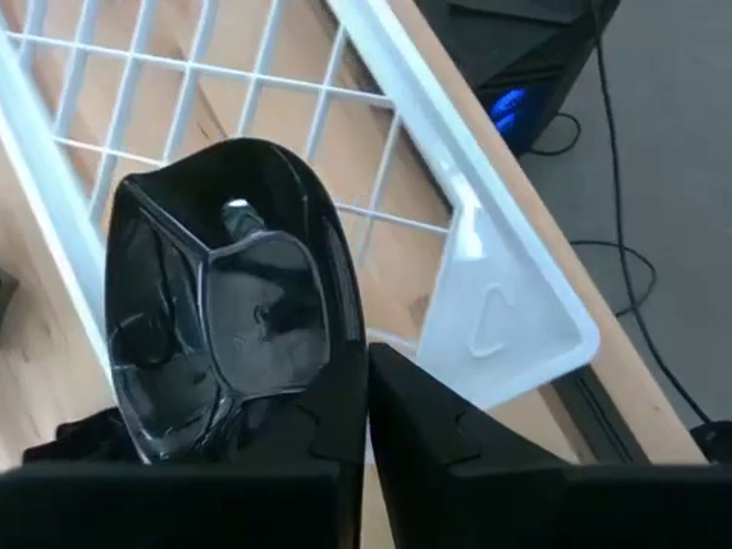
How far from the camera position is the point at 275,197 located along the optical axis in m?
0.14

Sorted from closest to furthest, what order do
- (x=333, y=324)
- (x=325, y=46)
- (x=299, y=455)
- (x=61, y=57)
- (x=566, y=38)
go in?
(x=299, y=455)
(x=333, y=324)
(x=325, y=46)
(x=61, y=57)
(x=566, y=38)

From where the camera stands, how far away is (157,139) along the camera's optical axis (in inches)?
13.00

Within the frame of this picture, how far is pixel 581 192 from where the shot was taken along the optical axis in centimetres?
109.9

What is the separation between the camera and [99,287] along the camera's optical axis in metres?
0.17

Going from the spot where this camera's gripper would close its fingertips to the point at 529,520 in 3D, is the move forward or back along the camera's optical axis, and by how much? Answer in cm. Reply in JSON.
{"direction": "back", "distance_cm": 6.8}

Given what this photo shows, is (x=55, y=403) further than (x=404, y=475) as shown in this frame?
Yes

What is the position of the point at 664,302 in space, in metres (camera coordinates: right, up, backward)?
(0.608, -0.058, -1.069)

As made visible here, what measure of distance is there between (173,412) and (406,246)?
0.634ft

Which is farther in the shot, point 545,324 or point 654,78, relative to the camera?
point 654,78

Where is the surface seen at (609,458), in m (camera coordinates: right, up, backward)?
(0.125, -0.095, -0.266)

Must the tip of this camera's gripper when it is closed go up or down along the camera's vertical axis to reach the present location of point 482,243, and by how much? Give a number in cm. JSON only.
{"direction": "up", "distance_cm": 2.8}

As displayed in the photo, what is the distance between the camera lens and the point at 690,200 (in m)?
1.07

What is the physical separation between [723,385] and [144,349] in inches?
47.47

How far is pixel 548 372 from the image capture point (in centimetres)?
13.8

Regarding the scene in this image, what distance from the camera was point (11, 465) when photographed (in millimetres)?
338

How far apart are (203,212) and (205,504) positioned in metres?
0.12

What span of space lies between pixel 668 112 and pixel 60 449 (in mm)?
1220

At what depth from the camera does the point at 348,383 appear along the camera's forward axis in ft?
0.27

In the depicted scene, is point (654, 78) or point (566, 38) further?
point (654, 78)

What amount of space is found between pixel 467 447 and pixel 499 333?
3.40 inches

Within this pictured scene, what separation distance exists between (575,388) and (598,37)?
602 millimetres

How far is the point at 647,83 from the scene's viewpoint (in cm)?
108.8

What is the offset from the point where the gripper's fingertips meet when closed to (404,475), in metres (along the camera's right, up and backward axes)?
(0.006, -0.012, 0.033)

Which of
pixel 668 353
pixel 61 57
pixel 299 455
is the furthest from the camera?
pixel 668 353

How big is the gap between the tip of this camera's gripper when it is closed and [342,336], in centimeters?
2.1

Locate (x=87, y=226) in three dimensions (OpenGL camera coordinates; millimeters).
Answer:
(-101, 18, -171)
